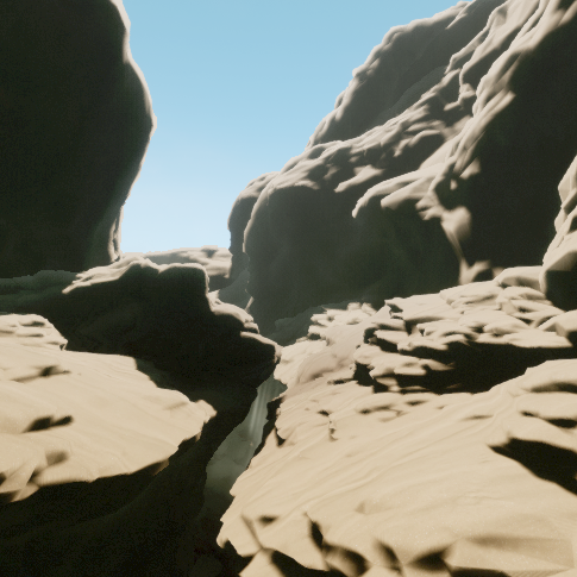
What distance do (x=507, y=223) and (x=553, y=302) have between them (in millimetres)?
19252

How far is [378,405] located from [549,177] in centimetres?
2524

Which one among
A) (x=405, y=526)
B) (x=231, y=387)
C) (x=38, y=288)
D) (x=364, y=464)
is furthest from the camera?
(x=38, y=288)

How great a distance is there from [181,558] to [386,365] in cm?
1016

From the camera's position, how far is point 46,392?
7.54 meters

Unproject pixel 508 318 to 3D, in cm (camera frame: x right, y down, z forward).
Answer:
(708, 101, 1283)

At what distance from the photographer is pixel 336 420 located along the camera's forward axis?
37.6 ft

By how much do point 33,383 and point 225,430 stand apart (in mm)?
7954

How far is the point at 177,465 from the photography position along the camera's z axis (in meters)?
11.3

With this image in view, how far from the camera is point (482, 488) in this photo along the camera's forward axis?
6.60 m

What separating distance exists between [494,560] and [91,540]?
893cm

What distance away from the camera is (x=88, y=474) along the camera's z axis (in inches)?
250

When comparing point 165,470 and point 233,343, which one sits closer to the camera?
point 165,470

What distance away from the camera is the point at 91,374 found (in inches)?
421

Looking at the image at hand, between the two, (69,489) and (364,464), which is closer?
(69,489)

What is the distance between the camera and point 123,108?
1155 inches

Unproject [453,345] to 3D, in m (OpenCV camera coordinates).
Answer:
(5.29, 1.89, 12.62)

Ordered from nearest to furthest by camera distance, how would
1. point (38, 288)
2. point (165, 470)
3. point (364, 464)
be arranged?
1. point (364, 464)
2. point (165, 470)
3. point (38, 288)

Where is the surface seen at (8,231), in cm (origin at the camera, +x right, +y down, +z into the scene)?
(-1880, -378, 2451)

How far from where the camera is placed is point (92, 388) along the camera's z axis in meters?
9.53

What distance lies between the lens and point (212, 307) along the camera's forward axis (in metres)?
18.3

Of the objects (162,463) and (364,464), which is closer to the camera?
(162,463)

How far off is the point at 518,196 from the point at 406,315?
797 inches
